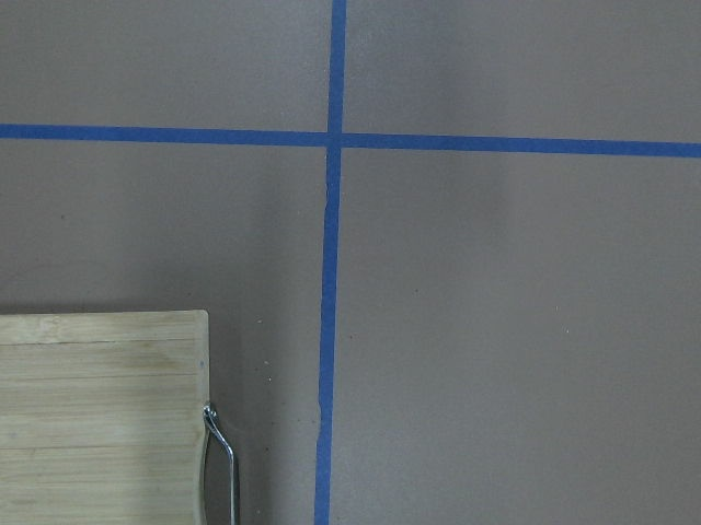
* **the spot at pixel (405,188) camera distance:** 0.36 meters.
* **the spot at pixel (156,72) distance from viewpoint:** 0.36 meters.
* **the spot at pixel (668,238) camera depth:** 0.36 meters.
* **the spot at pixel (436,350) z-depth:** 0.36 meters.
